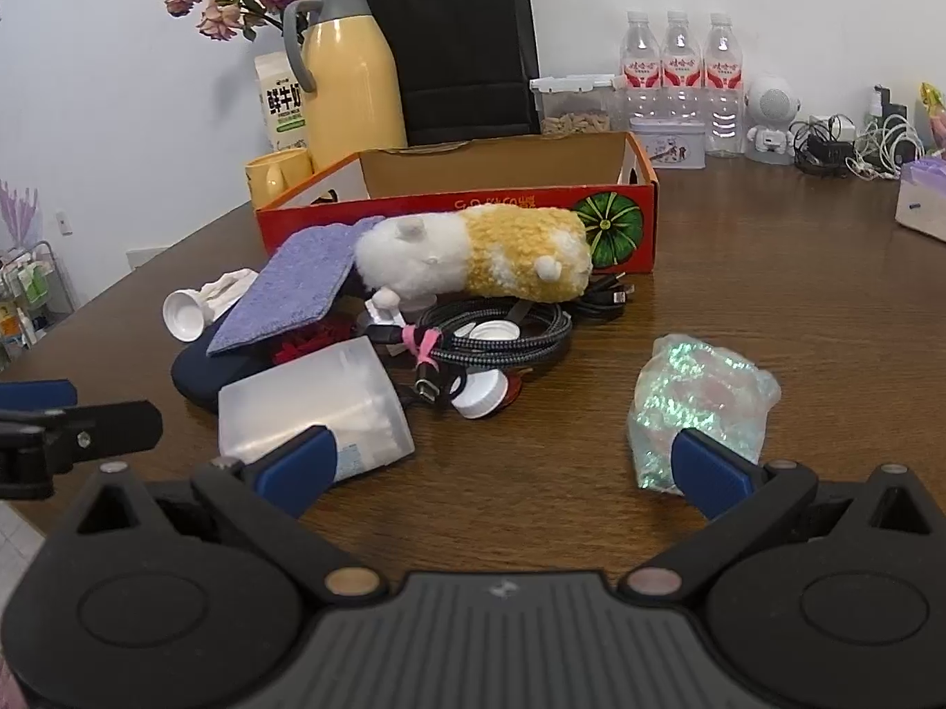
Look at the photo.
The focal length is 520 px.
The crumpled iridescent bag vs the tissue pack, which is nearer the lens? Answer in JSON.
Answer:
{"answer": "crumpled iridescent bag"}
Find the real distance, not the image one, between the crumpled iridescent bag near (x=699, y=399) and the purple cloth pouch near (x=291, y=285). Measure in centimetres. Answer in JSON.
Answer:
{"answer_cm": 25.2}
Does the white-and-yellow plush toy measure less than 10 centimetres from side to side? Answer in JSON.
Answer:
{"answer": true}
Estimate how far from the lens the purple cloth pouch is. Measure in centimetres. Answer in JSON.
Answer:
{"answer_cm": 31.1}
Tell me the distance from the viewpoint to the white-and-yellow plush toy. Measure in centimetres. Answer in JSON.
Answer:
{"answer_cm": 29.6}
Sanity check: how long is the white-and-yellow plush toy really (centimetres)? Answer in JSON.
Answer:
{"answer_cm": 13.4}
